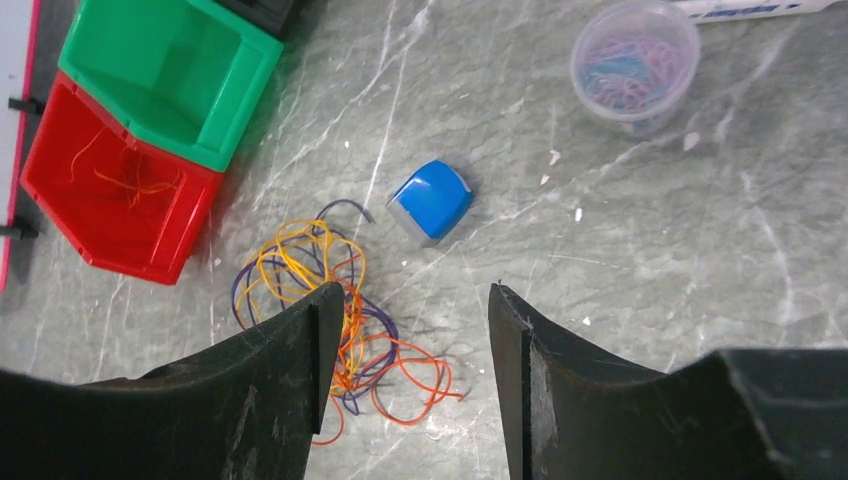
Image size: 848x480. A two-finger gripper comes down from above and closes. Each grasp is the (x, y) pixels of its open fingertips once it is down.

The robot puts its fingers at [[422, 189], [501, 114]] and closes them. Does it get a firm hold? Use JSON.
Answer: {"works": false, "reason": "finger_hits_object"}

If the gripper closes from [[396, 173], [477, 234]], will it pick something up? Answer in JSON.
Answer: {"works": true}

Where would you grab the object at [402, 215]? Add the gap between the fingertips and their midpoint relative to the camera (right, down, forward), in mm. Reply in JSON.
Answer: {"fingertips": [[403, 238], [473, 162]], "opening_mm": 75, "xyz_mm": [4, -26, 311]}

